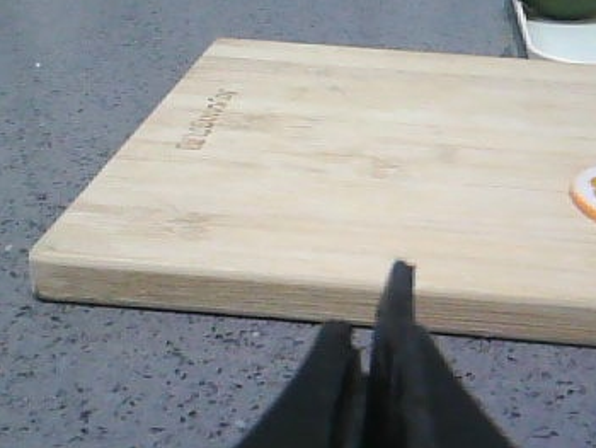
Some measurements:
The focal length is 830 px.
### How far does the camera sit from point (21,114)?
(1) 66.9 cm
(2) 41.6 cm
(2) 41.6 cm

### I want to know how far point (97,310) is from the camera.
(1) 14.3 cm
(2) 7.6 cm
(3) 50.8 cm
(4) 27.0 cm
(4) 27.0 cm

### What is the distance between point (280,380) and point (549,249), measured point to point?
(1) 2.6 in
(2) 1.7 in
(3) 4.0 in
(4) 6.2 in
(3) 4.0 in

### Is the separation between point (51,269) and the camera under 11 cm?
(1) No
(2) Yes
(1) No

